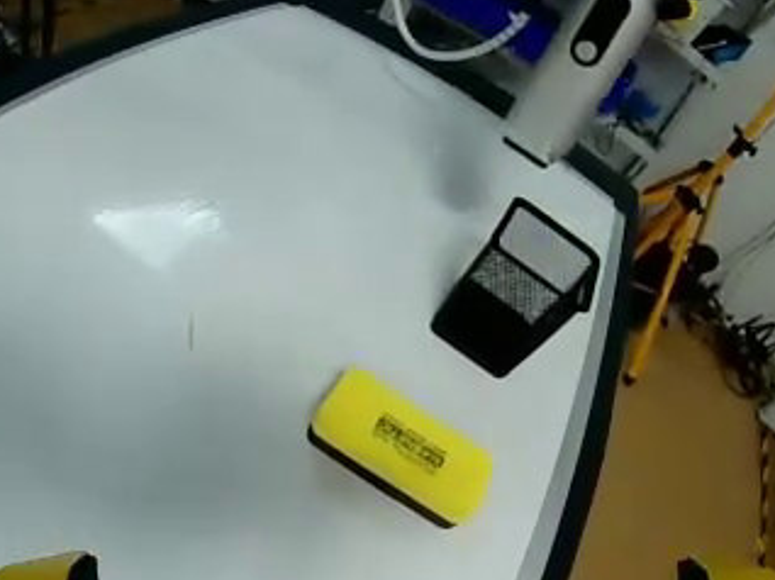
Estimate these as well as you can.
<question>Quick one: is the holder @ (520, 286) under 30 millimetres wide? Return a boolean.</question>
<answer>False</answer>
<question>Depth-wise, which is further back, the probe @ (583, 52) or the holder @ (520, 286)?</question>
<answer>The holder.</answer>
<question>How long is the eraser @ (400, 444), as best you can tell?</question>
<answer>114 millimetres.</answer>
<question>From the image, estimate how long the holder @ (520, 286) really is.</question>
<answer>119 millimetres.</answer>
